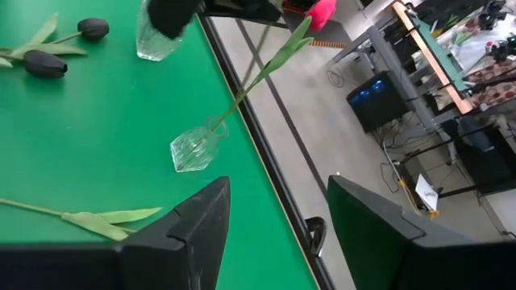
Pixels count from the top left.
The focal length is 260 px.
- By how much should the gripper move forward to bring its tips level with the stem near (47, 210)?
Options: 7 inches | 30 inches | 63 inches | 14 inches
- 7 inches
- Camera view: the stem near (47, 210) left or right of the gripper?
Options: left | right
- left
- Operator question: how far should I jog the arm left/right and up/down to center on the pale green leaf near (86, 220)?
Options: right 9 inches; up 6 inches | left 9 inches; down 6 inches | left 9 inches; up 6 inches | right 9 inches; down 6 inches
- left 9 inches; down 6 inches
- What's the horizontal offset of the dark-headed tulip-like flower near (45, 65) from the tool tip in this view?
Options: left 12 inches | right 12 inches
- left 12 inches
- how far ahead along the gripper direction is the dark-headed tulip-like flower near (45, 65)
Options: 5 inches | 11 inches | 2 inches
- 11 inches
